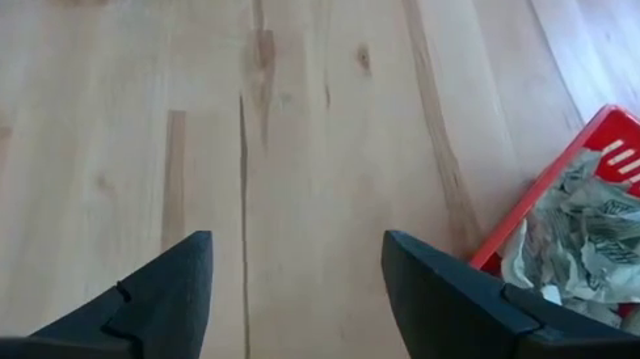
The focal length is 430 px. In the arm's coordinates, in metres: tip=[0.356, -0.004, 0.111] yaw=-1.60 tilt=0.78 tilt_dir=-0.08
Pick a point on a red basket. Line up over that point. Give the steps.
Red basket: at (635, 150)
Going straight down, the gripper lands at: (276, 312)
Gap right in the image ≈ 0.188 m
Gap up in the image ≈ 0.081 m
Image right, in the arm's axes = (cos(yaw), sin(yaw)) = (cos(-1.60), sin(-1.60)) = (-0.029, -1.000)
Image up, in the arm's axes = (-sin(yaw), cos(yaw)) = (1.000, -0.029)
Move = gap right · image right + gap up · image up = 0.188 · (-0.029, -1.000) + 0.081 · (1.000, -0.029) = (0.076, -0.190) m
New position = tip + move = (0.356, -0.004) + (0.076, -0.190) = (0.432, -0.194) m
Length of the move = √(0.076² + (-0.190)²) = 0.205 m
Lined up to begin with (within 0.02 m)? 0.205 ≥ 0.02, so no
